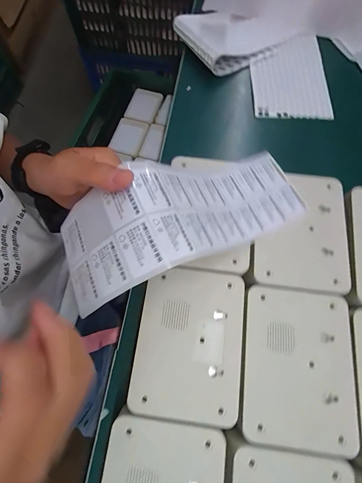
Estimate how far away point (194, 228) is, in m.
0.231
